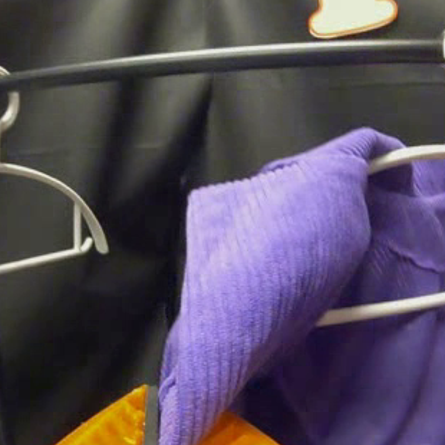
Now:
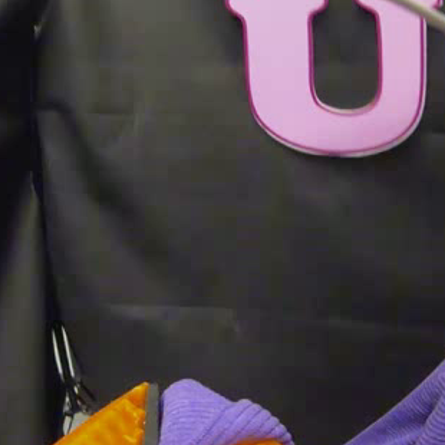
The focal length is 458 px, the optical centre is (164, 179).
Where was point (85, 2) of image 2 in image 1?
[231, 155]
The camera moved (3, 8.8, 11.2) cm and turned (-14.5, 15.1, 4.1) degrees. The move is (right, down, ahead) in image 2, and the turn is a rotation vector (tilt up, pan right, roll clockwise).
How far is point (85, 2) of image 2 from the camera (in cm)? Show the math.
Match in image 1: (231, 155)
Lens distortion: too large to triangulate
Estimated depth ~ 82.4 cm
